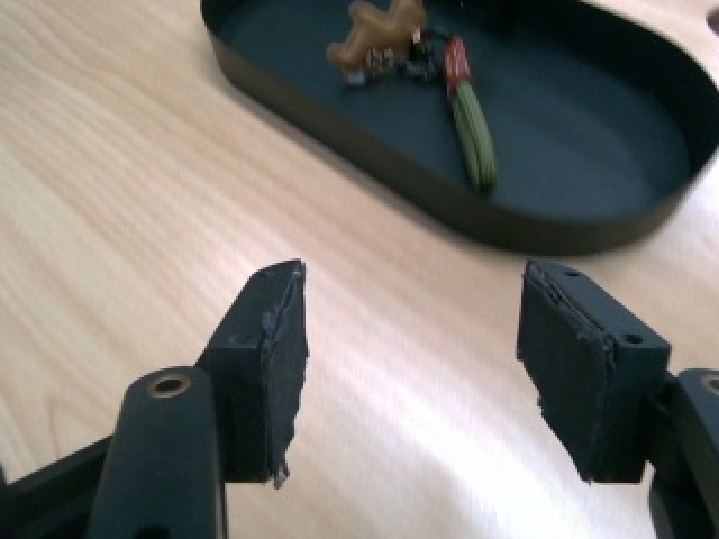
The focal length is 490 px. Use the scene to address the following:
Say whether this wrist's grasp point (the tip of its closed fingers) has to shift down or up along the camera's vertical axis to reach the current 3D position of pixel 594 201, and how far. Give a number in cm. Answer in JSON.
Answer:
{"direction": "up", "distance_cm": 3.9}

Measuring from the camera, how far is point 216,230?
0.230 metres

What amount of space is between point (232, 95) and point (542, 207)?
0.183 metres

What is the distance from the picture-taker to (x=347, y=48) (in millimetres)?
265

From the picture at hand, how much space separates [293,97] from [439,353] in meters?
0.147

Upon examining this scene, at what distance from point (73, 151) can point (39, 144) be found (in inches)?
0.86

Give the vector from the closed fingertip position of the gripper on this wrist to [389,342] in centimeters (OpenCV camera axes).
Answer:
(0.0, 2.3, 8.2)

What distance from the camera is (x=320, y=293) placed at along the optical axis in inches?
8.19

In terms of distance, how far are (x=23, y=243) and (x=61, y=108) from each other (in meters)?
0.098

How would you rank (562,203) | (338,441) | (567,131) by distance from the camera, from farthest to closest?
(567,131)
(562,203)
(338,441)

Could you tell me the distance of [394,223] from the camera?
226 millimetres

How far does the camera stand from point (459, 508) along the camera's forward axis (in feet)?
0.526

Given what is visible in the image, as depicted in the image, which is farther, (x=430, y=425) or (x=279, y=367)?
(x=430, y=425)

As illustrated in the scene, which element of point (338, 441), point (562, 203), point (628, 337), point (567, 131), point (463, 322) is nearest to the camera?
point (628, 337)

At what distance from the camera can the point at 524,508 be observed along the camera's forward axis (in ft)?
0.521

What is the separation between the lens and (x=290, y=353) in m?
0.086

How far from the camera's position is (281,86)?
9.72 inches

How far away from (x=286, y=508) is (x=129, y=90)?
25.1 cm

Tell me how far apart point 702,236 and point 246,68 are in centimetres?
23.9

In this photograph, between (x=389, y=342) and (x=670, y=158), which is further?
(x=670, y=158)

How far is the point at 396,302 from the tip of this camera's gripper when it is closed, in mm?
92

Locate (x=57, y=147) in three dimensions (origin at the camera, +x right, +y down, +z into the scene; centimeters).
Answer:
(-16.3, -6.6, 26.7)

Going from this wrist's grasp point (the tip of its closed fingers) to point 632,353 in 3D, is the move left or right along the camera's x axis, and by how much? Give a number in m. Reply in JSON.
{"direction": "right", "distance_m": 0.028}

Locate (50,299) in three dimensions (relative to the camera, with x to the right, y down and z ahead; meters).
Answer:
(-0.134, 0.013, 0.214)

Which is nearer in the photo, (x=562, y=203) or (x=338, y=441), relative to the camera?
(x=338, y=441)

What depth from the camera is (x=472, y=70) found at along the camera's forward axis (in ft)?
0.929

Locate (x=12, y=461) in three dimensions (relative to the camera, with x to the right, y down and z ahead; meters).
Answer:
(-0.124, 0.069, 0.177)
